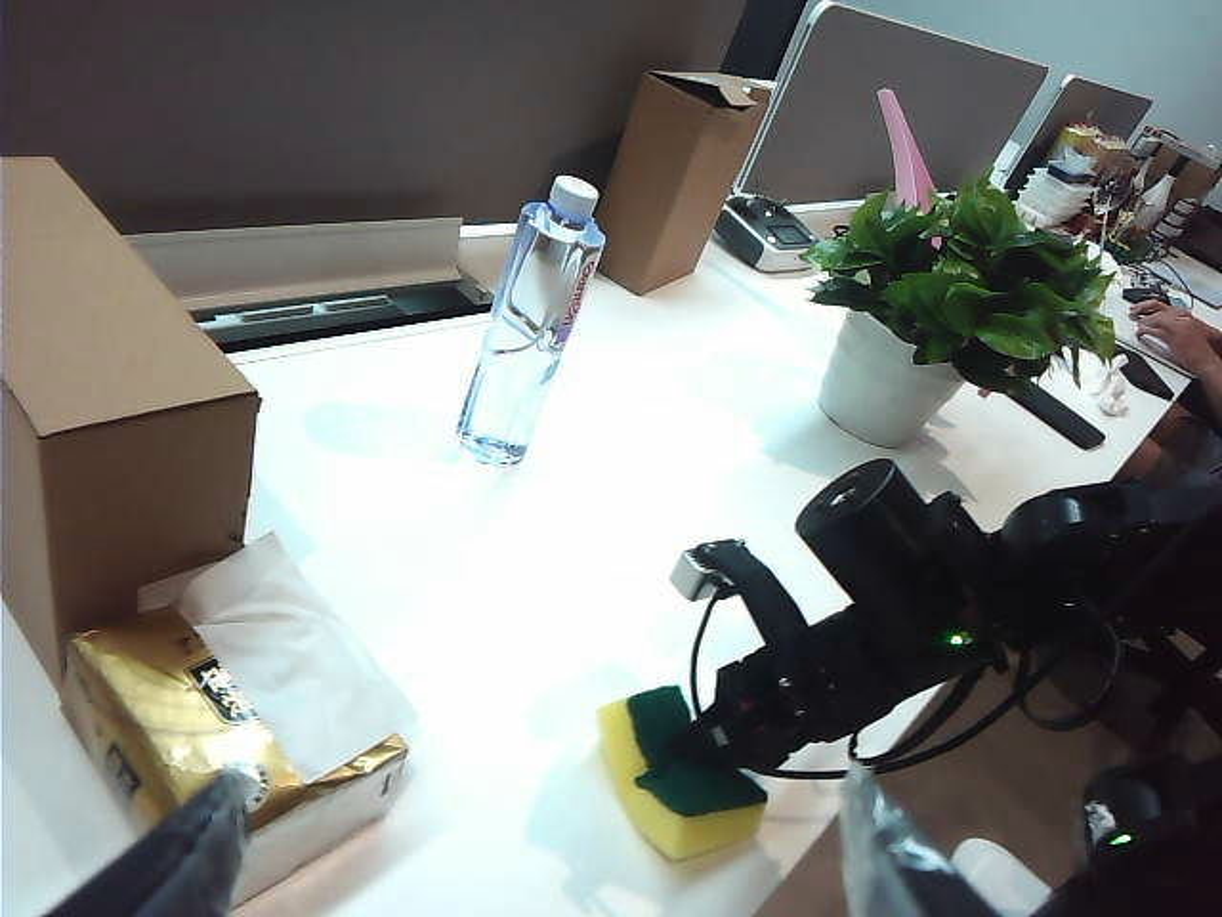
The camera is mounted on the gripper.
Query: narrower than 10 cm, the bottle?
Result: yes
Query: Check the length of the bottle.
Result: 23.5 cm
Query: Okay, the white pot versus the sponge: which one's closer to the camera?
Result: the sponge
